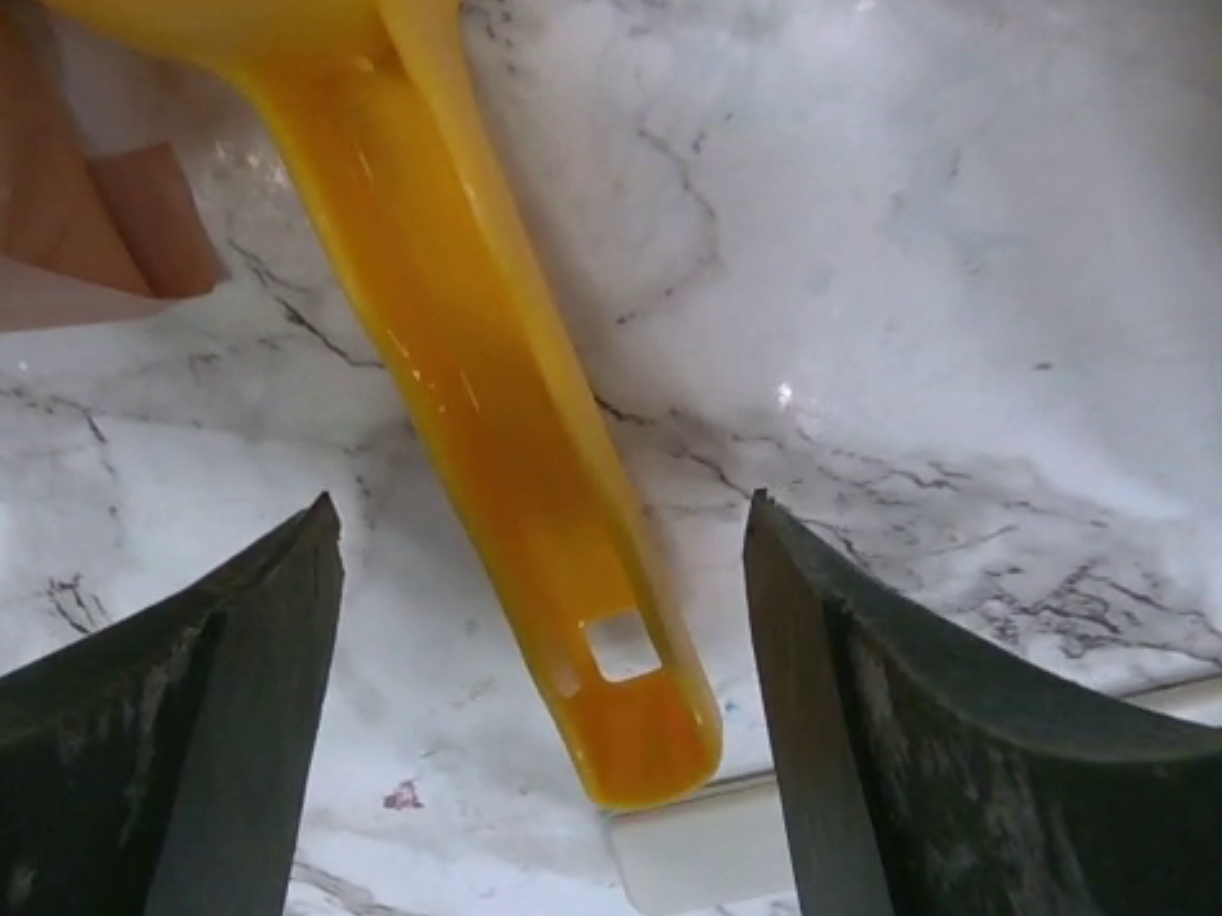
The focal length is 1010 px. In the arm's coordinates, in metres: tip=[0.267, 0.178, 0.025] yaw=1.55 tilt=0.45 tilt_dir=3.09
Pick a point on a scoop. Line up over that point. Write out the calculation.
Scoop: pixel (448, 263)
Where the gripper would land: (541, 530)
Error right in the image: about -0.011 m
Error up in the image: about 0.043 m
Image right, in the arm's axes = (cos(yaw), sin(yaw)) = (cos(1.55), sin(1.55)) = (0.021, 1.000)
Image up, in the arm's axes = (-sin(yaw), cos(yaw)) = (-1.000, 0.021)
Move = error right * image right + error up * image up = -0.011 * (0.021, 1.000) + 0.043 * (-1.000, 0.021) = (-0.043, -0.010) m
New position = tip + move = (0.267, 0.178) + (-0.043, -0.010) = (0.224, 0.168) m
Length of the move = sqrt((-0.043)^2 + (-0.010)^2) = 0.044 m
Lined up to begin with (within 0.02 m)? 0.044 >= 0.02, so no
